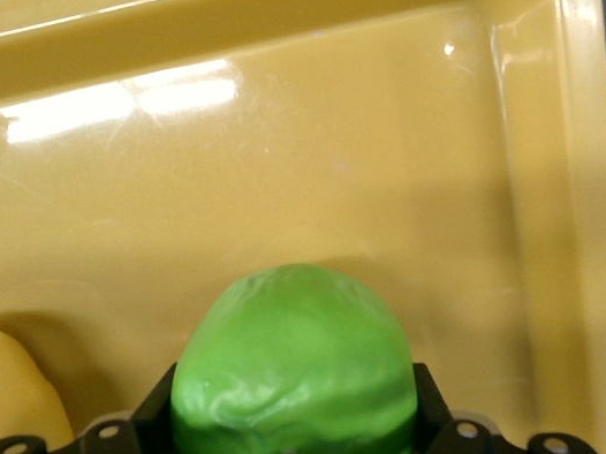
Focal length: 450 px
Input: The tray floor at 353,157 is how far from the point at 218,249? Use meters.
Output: About 0.064 m, straight-line.
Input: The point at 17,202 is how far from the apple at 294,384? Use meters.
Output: About 0.143 m, straight-line.
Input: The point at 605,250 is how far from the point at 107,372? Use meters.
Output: About 0.197 m, straight-line.
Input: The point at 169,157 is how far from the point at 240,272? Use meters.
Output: About 0.053 m, straight-line.
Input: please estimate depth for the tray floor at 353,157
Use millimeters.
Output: Maybe 170 mm.
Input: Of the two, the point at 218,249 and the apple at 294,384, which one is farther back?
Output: The point at 218,249 is further away.
